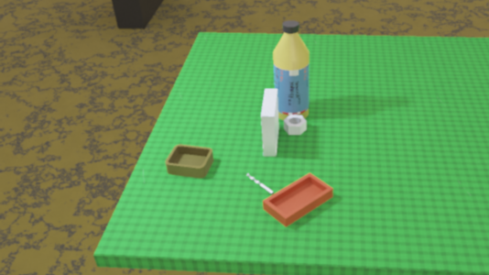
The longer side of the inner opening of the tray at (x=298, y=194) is 0.09 meters.
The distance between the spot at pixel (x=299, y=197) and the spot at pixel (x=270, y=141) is 0.14 meters.
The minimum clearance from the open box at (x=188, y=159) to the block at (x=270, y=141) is 0.09 meters.
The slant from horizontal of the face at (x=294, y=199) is 0 deg.
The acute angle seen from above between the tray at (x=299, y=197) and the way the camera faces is 55 deg.
